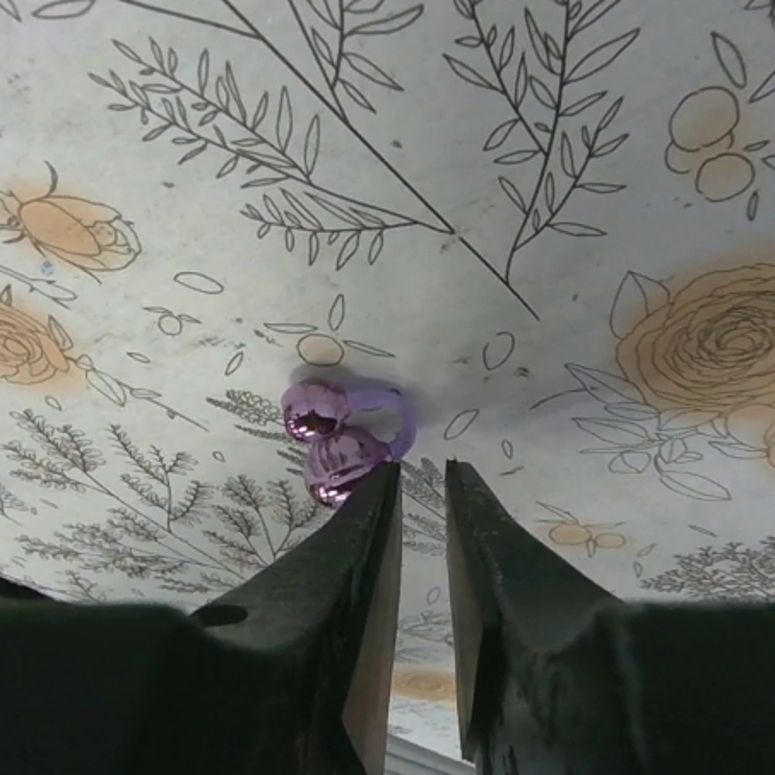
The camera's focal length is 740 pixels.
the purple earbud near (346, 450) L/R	Left.
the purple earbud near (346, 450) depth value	6 inches.
